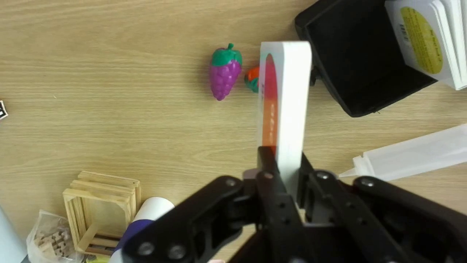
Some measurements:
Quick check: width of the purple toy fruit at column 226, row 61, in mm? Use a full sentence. Edge to edge, the purple toy fruit at column 226, row 61 spans 40 millimeters.
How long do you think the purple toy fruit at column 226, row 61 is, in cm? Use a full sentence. Taking its longest dimension, the purple toy fruit at column 226, row 61 measures about 6.8 centimeters.
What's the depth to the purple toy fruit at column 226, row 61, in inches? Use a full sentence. The distance from the camera to the purple toy fruit at column 226, row 61 is 13.3 inches.
